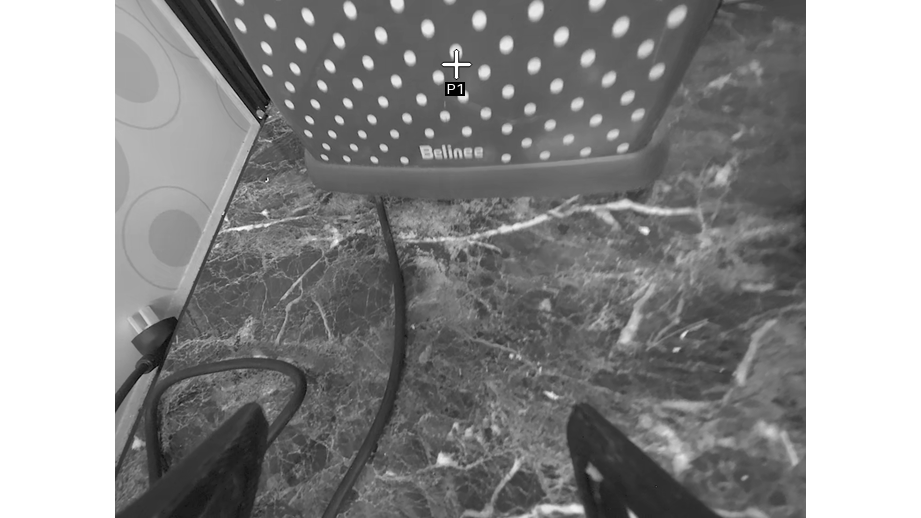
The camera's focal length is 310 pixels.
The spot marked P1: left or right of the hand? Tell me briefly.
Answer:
Easy: right.
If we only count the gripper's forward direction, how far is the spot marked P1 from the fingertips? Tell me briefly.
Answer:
118 millimeters along the approach axis.
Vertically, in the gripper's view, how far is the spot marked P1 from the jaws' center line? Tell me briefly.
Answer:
Estimate: 94 millimeters up.
